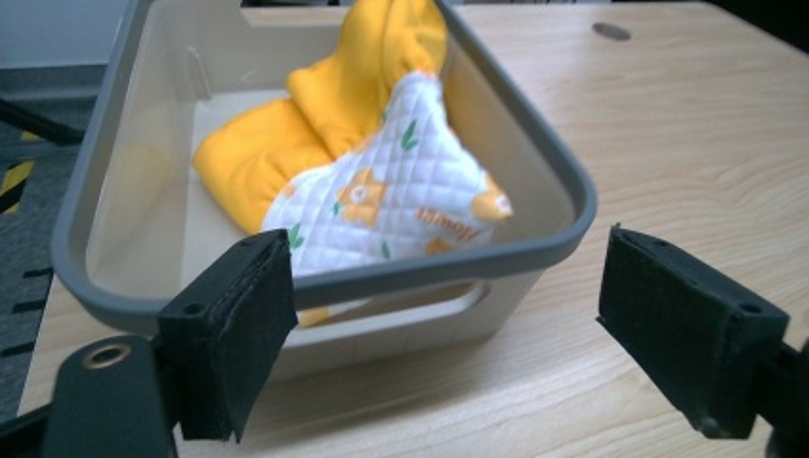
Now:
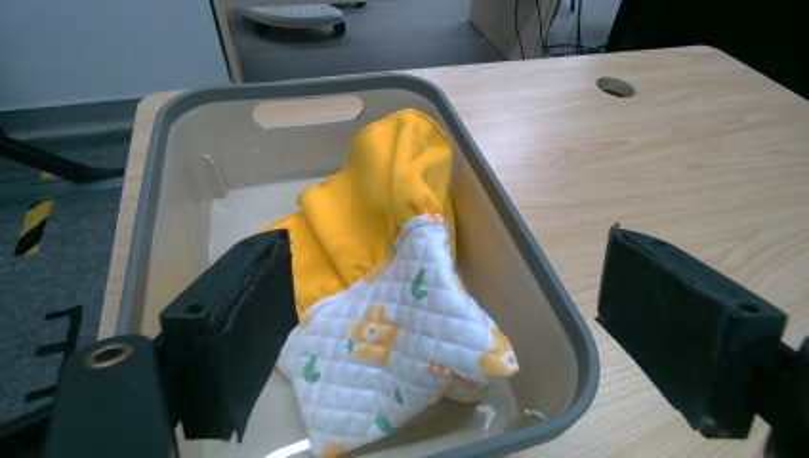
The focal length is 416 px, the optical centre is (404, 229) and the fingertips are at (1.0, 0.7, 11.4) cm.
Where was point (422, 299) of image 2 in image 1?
[412, 148]
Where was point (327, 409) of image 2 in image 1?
[310, 270]
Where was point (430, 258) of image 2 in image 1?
[421, 108]
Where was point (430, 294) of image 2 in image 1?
[421, 142]
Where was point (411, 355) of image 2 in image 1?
[399, 206]
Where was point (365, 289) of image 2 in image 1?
[353, 159]
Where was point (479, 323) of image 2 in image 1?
[472, 167]
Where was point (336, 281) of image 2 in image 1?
[324, 155]
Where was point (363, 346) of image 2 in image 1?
[349, 208]
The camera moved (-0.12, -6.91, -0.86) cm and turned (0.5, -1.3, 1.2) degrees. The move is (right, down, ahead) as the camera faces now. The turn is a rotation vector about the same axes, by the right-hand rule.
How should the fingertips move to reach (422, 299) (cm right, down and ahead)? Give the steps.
Same point in image 1: (412, 148)
Lens distortion: small
With the camera's turn undone = (412, 148) rotated by (-0.5, 1.3, -1.2) degrees = (420, 151)
Shift in y = 151 − 299 = -148 px
Pixels from centre = 151 − 229 = -78 px
Depth = (focal length × move down − pixels from centre × move ahead) ÷ shift = (416 × (-6.91) − (-78) × (-0.86)) ÷ (-148) = (-2874.56 − 67.08) ÷ (-148) = -2941.64 ÷ (-148) = 19.9 cm
Right of the camera = (x − centre x) × depth ÷ focal length = (422 − 404) × 19.9 ÷ 416 = 0.9 cm
Down from the camera = (y − centre y) × depth ÷ focal length = (299 − 229) × 19.9 ÷ 416 = 3.3 cm
Offset = (right, down, depth) − fingertips = (0.9, 3.3, 19.9) − (1.0, 0.7, 11.4) = (-0.1, 2.6, 8.5) cm
Is that point where the fingertips would close? no
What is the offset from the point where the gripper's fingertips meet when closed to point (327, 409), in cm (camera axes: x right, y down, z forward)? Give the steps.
Same point in image 1: (310, 270)
Lens distortion: small
With the camera's turn undone = (310, 270) rotated by (-0.5, 1.3, -1.2) degrees = (321, 275)
Shift in y = 275 − 409 = -134 px
Pixels from centre = 275 − 229 = 46 px
Depth = (focal length × move down − pixels from centre × move ahead) ÷ shift = (416 × (-6.91) − 46 × (-0.86)) ÷ (-134) = (-2874.56 − (-39.56)) ÷ (-134) = -2835 ÷ (-134) = 21.2 cm
Right of the camera = (x − centre x) × depth ÷ focal length = (327 − 404) × 21.2 ÷ 416 = -3.9 cm
Down from the camera = (y − centre y) × depth ÷ focal length = (409 − 229) × 21.2 ÷ 416 = 9.2 cm
Offset = (right, down, depth) − fingertips = (-3.9, 9.2, 21.2) − (1.0, 0.7, 11.4) = (-4.9, 8.5, 9.8) cm
Is that point where the fingertips would close? no
